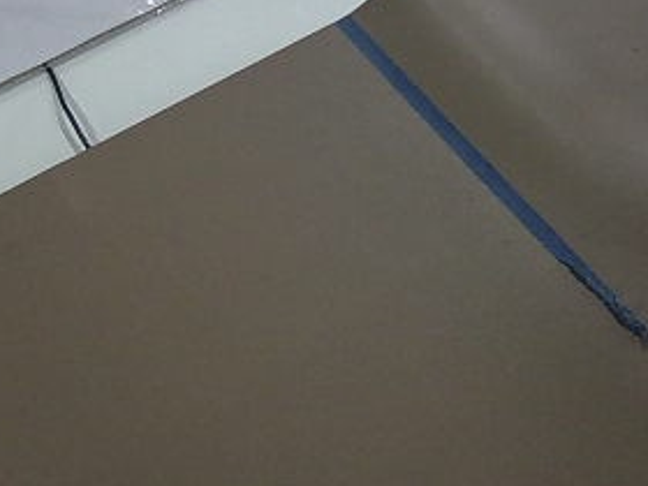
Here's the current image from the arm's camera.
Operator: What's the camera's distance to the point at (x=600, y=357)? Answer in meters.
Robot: 0.514 m
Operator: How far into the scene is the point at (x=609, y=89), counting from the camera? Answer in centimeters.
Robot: 59.9 cm
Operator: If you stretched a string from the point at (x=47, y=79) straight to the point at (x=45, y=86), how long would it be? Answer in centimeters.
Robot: 0.7 cm
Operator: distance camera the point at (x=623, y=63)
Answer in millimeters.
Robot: 609 mm
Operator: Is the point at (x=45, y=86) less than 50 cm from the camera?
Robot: no
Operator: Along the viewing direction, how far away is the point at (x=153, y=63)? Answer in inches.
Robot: 29.5 in
